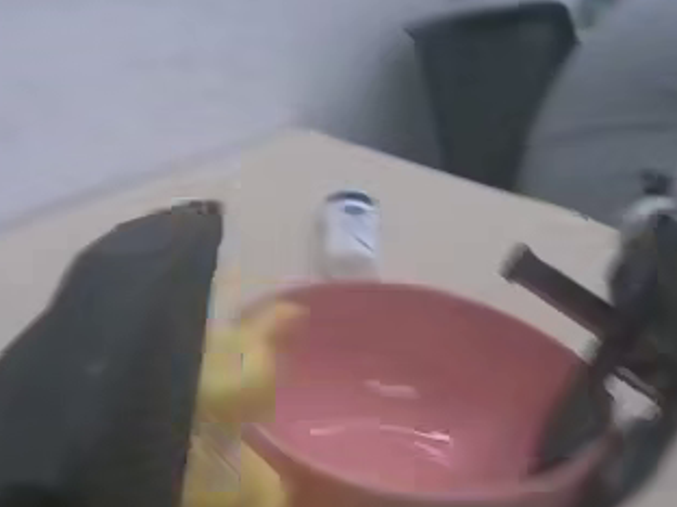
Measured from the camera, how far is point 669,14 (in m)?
0.952

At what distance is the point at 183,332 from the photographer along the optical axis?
0.084m

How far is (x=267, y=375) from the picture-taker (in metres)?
0.209

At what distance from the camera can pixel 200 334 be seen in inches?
3.61

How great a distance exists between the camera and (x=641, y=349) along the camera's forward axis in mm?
283

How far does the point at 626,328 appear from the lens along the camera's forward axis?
28.3 centimetres

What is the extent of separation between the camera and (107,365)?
68 mm
